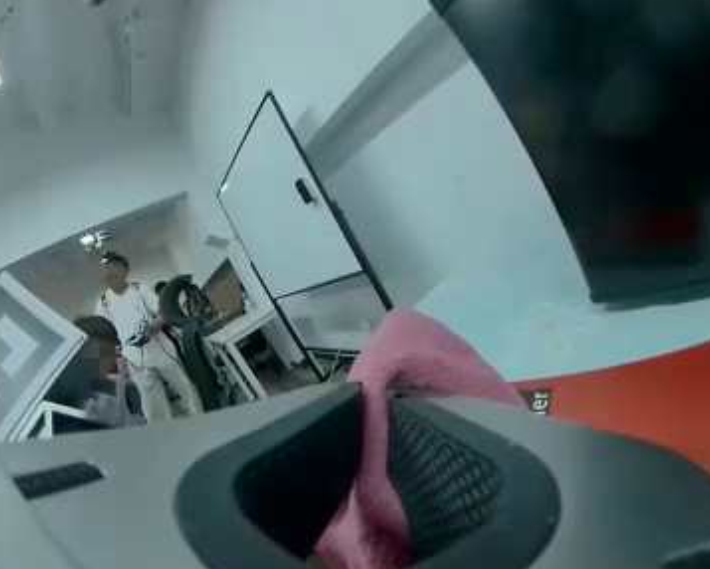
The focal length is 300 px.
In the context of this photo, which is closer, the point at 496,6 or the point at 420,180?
the point at 496,6

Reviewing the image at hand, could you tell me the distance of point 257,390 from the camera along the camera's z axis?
228.2 centimetres

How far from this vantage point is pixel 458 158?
0.938 metres

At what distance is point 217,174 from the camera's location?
223.6cm

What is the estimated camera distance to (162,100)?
92.83 inches

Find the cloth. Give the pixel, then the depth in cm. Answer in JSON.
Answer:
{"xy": [422, 359], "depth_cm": 12.0}

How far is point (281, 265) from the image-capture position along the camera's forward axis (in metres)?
1.747

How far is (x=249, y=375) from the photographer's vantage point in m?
2.271

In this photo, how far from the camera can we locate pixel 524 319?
44.5 cm

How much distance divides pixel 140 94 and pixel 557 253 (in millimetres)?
3320

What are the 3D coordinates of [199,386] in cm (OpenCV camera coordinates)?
(-44.5, 30.4, 82.0)

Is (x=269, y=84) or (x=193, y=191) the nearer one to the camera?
(x=269, y=84)

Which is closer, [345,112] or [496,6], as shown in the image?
[496,6]

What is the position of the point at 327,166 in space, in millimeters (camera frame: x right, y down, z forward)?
(-144, -587, 1421)

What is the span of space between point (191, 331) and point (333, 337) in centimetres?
159.5

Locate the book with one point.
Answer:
(669,406)

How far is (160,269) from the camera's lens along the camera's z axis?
12.739ft

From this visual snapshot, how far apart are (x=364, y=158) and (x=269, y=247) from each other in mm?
830

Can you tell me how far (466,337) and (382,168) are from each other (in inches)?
35.81
